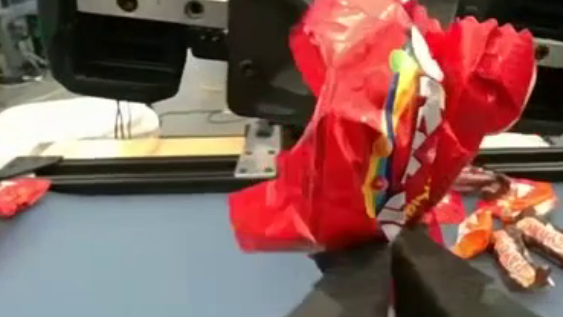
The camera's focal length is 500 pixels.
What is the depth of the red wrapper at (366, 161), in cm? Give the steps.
Actual size ~ 5.2 cm
Edge pixels: (327, 248), (430, 20)
Apparent size = sqrt((430 - 327)**2 + (248 - 20)**2) = 250 px
Distance = focal length * actual size / apparent size = 500 * 5.2 / 250 = 10.4 cm
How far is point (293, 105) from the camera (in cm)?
15.1
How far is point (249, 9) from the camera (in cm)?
14.2
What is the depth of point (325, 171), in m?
0.091
